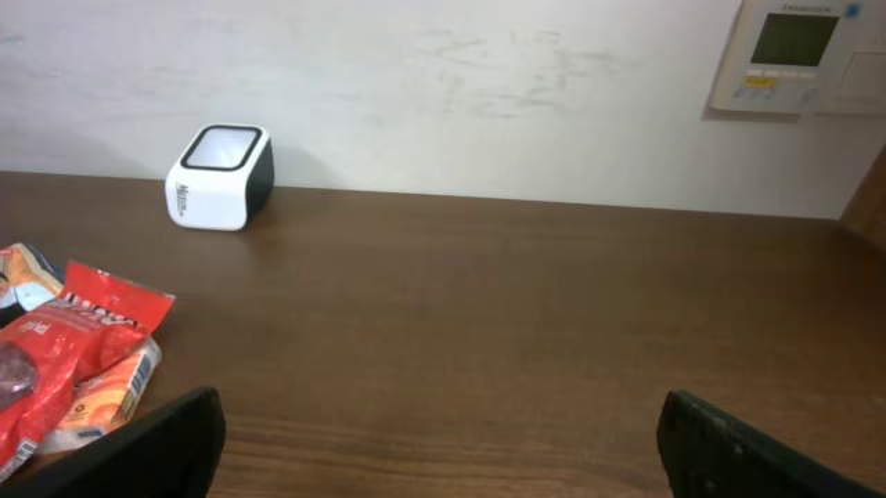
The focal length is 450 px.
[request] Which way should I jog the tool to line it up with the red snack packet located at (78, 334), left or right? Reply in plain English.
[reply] With respect to the fingers, the red snack packet located at (78, 334) is located on the left.
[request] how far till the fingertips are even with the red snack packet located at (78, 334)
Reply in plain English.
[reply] Looking down the gripper's axis, the fingertips are behind the red snack packet located at (78, 334) by 0.149 metres.
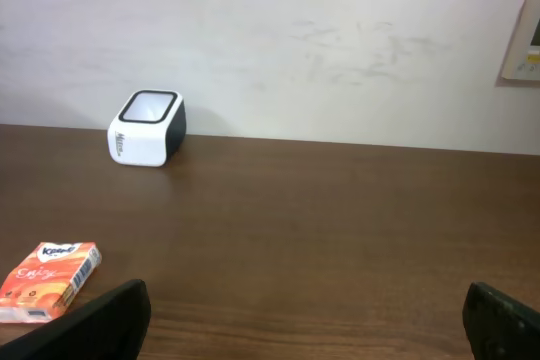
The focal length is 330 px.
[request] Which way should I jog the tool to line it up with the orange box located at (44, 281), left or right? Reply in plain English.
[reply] With respect to the fingers, the orange box located at (44, 281) is located on the left.
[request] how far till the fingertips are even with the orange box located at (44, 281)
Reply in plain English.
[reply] Looking down the gripper's axis, the fingertips are behind the orange box located at (44, 281) by 0.135 metres.
